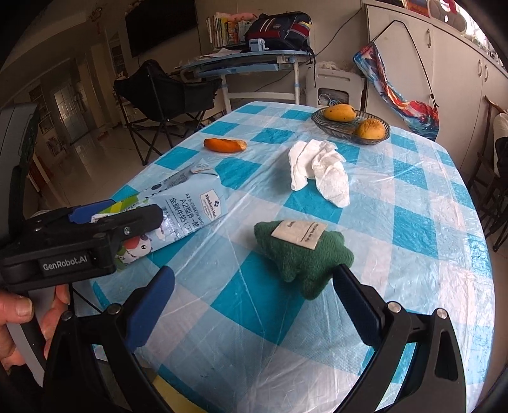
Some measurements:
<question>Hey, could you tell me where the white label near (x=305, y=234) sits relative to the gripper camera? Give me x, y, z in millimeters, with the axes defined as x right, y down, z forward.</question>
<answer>34, 14, 125</answer>
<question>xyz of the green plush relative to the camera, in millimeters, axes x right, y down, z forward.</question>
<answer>25, 30, 115</answer>
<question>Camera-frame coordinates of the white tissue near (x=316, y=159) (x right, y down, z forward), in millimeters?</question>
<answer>75, -63, 218</answer>
